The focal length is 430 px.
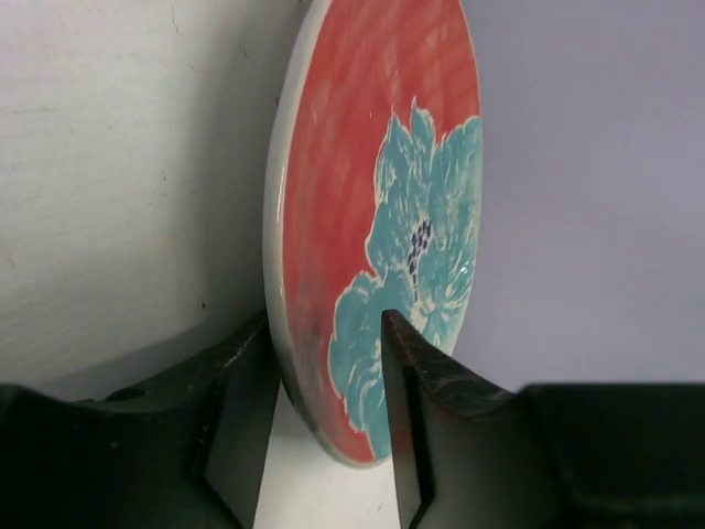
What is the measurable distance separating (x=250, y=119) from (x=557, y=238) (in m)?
0.312

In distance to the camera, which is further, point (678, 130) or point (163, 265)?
point (678, 130)

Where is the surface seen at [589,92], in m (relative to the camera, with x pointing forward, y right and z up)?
(0.307, 0.176, 0.127)

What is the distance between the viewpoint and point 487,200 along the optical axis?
37.4cm

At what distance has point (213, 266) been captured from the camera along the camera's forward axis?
0.404ft

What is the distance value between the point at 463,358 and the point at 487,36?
0.300 m

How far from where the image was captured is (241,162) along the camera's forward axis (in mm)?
128

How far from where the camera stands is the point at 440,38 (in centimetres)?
20.8

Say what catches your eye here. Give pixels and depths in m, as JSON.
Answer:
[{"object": "red plate", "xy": [364, 165], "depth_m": 0.176}]

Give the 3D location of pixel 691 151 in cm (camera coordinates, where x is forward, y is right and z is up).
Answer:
(29.5, 24.0, 8.1)

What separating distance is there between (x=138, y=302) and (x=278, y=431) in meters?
0.083

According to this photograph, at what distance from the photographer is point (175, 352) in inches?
4.53

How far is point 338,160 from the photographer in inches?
6.13

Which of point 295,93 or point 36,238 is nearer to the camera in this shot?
point 36,238

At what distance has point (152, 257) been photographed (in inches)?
4.14

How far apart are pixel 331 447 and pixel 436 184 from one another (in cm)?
16.8

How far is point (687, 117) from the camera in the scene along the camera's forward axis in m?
0.289

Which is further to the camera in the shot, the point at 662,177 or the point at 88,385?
the point at 662,177
